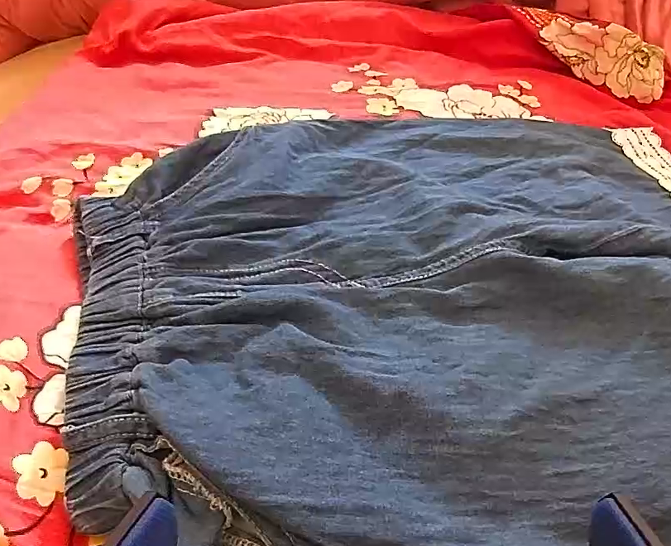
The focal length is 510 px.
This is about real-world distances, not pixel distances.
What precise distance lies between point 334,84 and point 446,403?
14.85 inches

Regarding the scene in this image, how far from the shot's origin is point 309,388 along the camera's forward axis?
194 millimetres

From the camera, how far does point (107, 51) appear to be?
0.534 m

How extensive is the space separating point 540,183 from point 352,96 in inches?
7.74

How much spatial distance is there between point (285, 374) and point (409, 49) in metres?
0.488

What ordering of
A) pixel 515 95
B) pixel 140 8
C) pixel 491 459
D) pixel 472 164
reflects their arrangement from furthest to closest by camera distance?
pixel 140 8 → pixel 515 95 → pixel 472 164 → pixel 491 459

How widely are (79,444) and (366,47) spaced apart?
514 millimetres

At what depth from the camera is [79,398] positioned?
0.181 m

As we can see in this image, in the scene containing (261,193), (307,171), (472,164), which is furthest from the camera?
(472,164)

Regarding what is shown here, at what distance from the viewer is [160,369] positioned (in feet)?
0.609

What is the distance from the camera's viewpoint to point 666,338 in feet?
0.740

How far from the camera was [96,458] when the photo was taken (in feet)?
0.537

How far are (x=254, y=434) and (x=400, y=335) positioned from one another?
0.285 ft

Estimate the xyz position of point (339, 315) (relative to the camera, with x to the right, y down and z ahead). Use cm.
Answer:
(0.2, 1.9, 22.5)

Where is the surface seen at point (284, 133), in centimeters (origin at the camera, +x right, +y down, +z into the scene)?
(-3.6, -9.6, 34.1)

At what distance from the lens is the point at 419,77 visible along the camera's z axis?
50.7 cm

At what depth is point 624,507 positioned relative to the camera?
0.274ft

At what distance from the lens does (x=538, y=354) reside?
0.726 ft

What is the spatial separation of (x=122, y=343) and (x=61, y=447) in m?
0.052

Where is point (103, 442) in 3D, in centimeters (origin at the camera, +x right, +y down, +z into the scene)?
(-8.7, 5.8, 16.7)

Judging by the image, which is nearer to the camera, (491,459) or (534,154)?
(491,459)

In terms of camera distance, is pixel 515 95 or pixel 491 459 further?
pixel 515 95

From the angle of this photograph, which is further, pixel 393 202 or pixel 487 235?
pixel 393 202
